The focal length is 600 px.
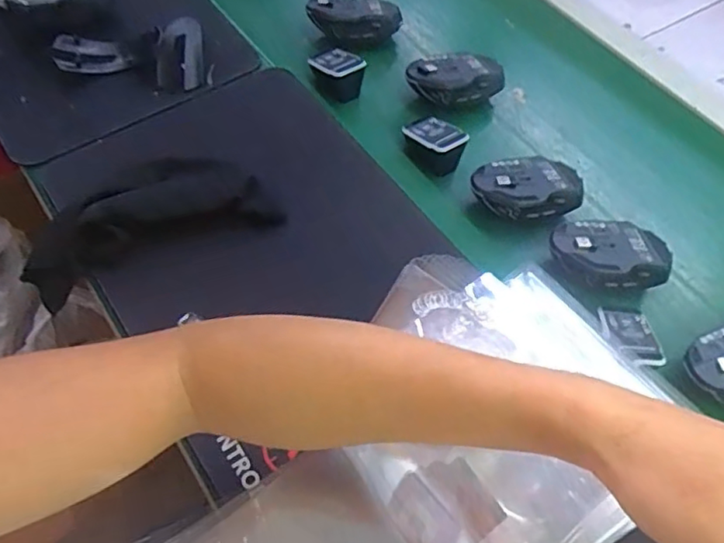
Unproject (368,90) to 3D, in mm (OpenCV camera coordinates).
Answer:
(8, -231, 759)

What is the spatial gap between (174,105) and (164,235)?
19.4 centimetres

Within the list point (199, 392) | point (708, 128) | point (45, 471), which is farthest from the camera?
point (708, 128)

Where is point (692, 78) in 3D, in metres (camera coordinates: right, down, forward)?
(0.423, -0.247, 0.762)

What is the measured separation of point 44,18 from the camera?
0.77 meters

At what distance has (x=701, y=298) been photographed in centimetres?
59.0

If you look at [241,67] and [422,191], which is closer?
[422,191]

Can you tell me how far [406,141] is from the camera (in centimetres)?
65.9

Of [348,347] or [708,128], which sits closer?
[348,347]

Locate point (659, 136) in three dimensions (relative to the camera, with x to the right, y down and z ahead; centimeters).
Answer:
(35.7, -16.2, 71.6)

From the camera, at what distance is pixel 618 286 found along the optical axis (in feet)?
1.83

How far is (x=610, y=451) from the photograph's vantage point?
25.0 cm

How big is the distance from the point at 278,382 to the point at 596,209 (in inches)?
17.74

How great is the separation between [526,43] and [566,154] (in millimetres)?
232

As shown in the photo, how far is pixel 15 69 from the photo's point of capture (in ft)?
2.44

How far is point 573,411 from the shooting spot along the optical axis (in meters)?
0.26

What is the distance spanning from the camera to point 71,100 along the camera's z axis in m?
0.71

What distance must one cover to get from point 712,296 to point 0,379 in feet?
1.99

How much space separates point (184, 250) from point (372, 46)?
1.203 ft

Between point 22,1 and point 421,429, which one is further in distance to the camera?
point 22,1

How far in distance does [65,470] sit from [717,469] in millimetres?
295

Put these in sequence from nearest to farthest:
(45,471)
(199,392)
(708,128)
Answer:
1. (45,471)
2. (199,392)
3. (708,128)

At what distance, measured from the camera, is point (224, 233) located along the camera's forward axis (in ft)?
1.96
